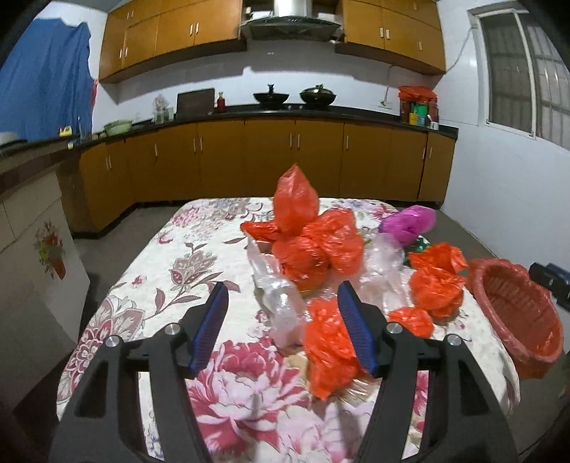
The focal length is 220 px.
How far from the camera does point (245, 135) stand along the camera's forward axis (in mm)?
1531

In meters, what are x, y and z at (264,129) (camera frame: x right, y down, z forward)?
(-0.144, -0.773, 1.512)

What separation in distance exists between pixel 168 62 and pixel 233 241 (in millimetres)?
2380

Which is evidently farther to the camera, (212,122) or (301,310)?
(212,122)

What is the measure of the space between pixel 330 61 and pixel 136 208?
243.0 centimetres

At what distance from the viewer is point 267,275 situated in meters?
0.213

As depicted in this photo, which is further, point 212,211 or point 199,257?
point 212,211

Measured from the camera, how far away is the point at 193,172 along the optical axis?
1661 mm

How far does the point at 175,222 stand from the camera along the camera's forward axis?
1.454ft

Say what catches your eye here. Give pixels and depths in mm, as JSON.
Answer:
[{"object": "floral-clothed counter", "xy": [200, 271], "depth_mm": 304}, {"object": "purple wad", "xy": [410, 221], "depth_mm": 290}]

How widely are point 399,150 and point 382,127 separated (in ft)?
0.827

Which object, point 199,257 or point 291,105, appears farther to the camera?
point 291,105

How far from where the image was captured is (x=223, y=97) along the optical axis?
1.819 m

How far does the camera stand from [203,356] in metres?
0.070

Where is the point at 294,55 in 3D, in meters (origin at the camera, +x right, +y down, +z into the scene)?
(0.109, -1.738, 1.627)

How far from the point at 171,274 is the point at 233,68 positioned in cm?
220.8

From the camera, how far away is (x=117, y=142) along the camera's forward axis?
53.95 inches

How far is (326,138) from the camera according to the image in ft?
5.084
